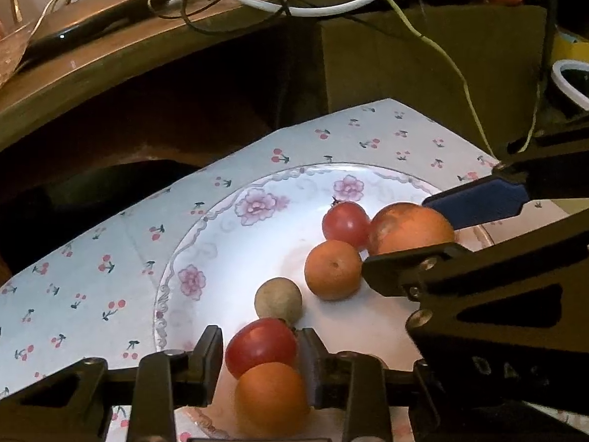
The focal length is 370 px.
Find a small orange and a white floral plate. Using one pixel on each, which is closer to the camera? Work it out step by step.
Small orange: at (334, 264), depth ~ 18.0 cm
White floral plate: at (259, 235), depth ~ 22.3 cm
Depths: 18.0 < 22.3
Closer: small orange
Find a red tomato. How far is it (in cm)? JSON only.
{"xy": [265, 340], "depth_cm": 15.9}
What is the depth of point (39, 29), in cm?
28.3
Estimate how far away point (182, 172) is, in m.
0.325
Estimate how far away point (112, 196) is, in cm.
35.2
